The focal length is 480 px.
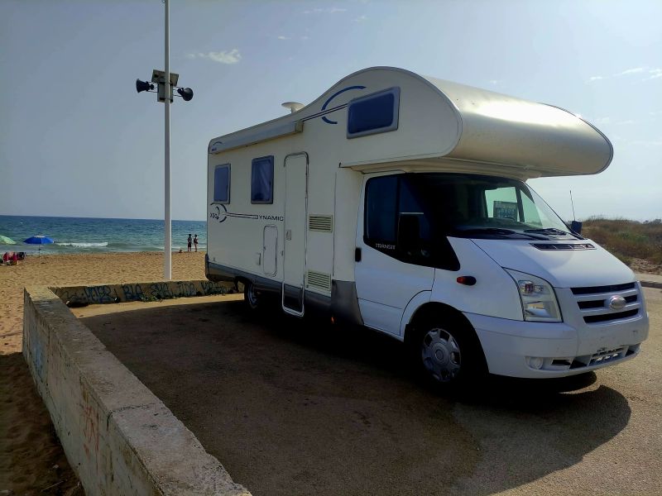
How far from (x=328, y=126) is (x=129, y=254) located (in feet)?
96.6

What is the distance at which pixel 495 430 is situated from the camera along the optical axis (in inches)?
157

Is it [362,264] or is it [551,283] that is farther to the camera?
[362,264]

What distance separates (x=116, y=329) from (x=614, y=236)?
27066mm

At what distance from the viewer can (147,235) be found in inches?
2393

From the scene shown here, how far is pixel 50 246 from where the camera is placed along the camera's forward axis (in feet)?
133

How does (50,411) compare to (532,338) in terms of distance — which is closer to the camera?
(532,338)

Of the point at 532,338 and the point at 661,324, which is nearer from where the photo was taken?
the point at 532,338

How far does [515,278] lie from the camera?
403 centimetres

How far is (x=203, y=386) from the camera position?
16.2ft

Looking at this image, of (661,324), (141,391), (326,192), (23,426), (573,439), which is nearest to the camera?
(141,391)

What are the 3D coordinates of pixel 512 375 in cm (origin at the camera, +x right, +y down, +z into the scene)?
(153, 107, 405)

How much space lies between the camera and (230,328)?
7449 millimetres

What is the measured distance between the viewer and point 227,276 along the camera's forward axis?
8.66 m

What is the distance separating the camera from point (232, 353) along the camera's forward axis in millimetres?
6121

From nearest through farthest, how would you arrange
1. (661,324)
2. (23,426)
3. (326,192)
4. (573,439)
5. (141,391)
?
(141,391) → (573,439) → (23,426) → (326,192) → (661,324)

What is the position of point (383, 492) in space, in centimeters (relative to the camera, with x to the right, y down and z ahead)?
(34, 157, 309)

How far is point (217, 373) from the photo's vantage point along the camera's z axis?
534 centimetres

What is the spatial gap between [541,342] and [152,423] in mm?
2967

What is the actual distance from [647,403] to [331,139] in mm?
4361

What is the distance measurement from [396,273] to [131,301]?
6.56 meters

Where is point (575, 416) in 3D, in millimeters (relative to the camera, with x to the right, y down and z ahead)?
(2191, 1509, 4312)

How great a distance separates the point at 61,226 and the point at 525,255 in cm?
8449
